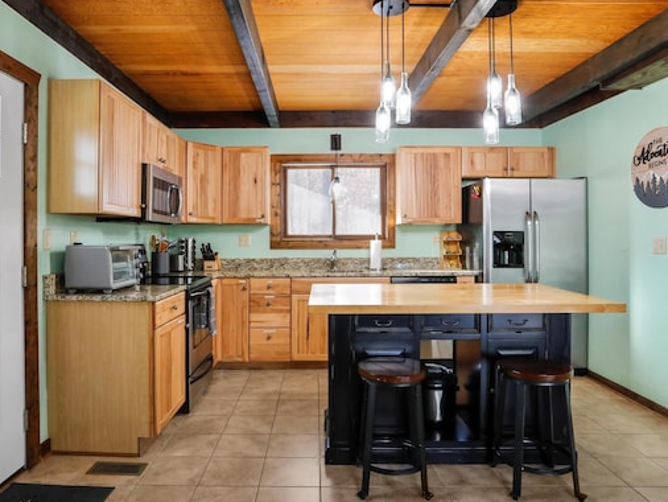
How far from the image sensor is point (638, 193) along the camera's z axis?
3.57 meters

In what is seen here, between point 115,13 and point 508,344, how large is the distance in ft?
9.43

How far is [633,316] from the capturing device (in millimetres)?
3644

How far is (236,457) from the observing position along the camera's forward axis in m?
2.61

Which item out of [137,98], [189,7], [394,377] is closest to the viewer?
[394,377]

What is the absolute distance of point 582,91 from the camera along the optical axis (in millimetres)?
3790

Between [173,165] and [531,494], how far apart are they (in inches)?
135

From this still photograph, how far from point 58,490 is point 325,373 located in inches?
94.4

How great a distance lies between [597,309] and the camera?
2.21m

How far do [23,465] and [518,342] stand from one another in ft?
8.86

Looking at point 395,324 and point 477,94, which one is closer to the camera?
point 395,324

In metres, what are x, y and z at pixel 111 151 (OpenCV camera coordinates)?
(-1.35, -0.61, 2.76)

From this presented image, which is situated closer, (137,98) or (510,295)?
(510,295)

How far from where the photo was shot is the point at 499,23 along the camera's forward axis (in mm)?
2871

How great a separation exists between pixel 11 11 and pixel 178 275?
2.15 m

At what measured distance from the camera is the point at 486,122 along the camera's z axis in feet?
8.24

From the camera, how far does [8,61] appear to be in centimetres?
222

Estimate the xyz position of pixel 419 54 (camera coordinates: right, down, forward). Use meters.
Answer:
(0.61, -1.41, 3.36)

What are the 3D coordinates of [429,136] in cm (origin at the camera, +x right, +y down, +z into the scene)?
(99, -119, 488)

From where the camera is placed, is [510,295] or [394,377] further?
[510,295]

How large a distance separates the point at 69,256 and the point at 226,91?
210 cm

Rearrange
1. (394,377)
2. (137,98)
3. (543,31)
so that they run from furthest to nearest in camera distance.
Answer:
1. (137,98)
2. (543,31)
3. (394,377)

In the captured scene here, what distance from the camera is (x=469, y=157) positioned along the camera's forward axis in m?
4.68
